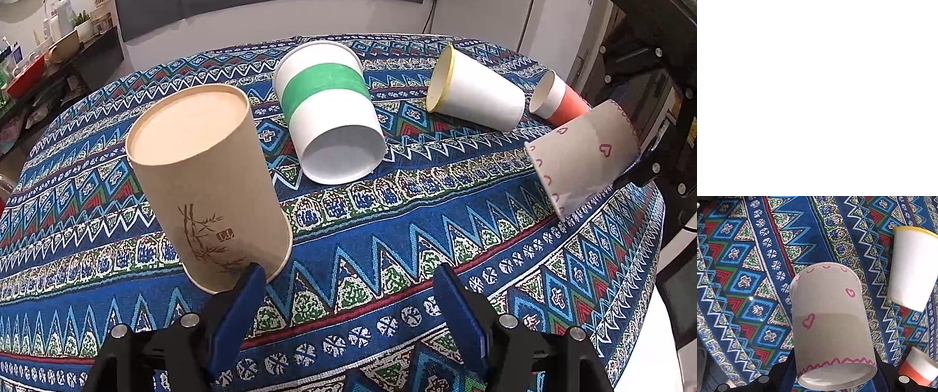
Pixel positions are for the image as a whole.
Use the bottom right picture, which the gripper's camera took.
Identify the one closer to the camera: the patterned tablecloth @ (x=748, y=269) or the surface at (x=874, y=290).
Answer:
The patterned tablecloth @ (x=748, y=269).
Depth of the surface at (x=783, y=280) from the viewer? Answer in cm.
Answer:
Roughly 16.4 cm.
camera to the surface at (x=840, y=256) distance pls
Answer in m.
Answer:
Roughly 0.171 m.
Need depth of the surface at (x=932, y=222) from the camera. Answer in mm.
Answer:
Roughly 187 mm.
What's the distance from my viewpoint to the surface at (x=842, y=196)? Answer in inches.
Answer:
Roughly 6.3 in.
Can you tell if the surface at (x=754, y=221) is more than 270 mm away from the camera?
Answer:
No.
